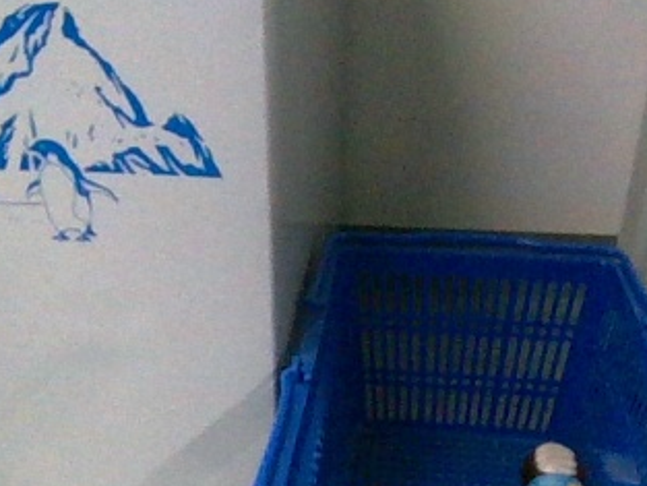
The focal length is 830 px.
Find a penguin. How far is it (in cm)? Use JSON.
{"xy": [63, 185], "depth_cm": 63.2}
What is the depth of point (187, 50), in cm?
57.1
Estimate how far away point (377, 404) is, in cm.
98.8
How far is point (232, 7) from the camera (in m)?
0.555
